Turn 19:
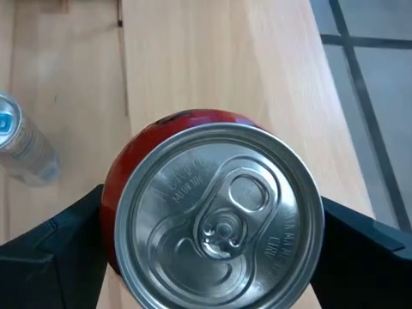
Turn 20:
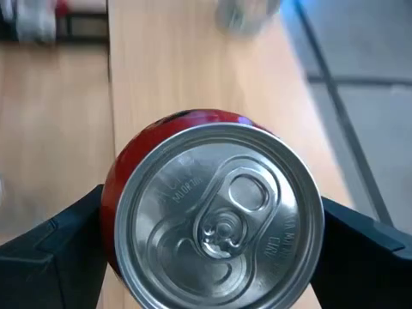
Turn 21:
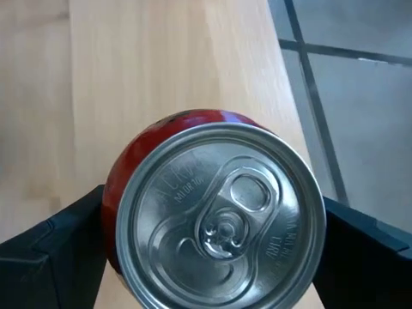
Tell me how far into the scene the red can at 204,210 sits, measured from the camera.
7.6 cm
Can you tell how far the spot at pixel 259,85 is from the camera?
26.1 cm
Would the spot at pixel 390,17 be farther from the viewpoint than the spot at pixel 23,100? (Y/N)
Y
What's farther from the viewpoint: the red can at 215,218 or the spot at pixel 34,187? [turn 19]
The spot at pixel 34,187
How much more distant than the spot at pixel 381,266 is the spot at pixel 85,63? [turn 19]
30.6 cm
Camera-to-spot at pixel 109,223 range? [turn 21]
7.5 cm
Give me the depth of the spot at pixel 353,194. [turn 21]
160.7 cm
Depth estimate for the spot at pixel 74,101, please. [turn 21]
19.2 cm
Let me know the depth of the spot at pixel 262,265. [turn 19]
8.0 cm
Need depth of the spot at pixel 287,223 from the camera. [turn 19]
8.1 cm
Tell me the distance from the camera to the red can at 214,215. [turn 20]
7.6 cm
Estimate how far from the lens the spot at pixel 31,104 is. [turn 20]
35.7 cm
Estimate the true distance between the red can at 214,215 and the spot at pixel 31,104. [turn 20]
37.8 cm
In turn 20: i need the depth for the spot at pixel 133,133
22.5 cm
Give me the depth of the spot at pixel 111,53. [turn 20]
25.2 cm
